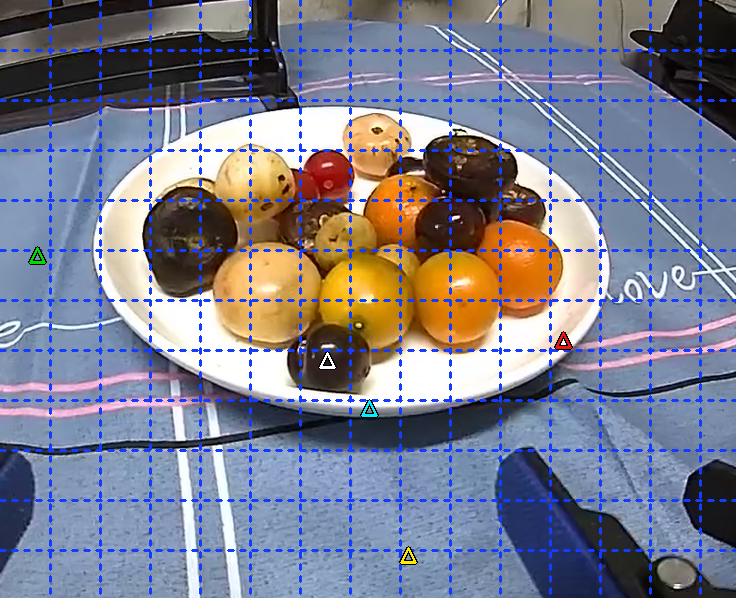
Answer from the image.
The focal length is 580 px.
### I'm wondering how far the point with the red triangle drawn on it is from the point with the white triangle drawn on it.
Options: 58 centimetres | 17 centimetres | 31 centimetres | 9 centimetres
9 centimetres

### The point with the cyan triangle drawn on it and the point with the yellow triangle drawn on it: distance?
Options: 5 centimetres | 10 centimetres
5 centimetres

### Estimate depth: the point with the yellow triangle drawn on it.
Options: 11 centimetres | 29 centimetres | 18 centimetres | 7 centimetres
18 centimetres

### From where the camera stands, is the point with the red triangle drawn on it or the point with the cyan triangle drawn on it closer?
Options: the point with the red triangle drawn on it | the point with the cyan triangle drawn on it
the point with the cyan triangle drawn on it

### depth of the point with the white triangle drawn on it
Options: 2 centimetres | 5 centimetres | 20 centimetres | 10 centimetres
20 centimetres

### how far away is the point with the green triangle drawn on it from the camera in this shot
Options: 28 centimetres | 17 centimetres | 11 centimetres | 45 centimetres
28 centimetres

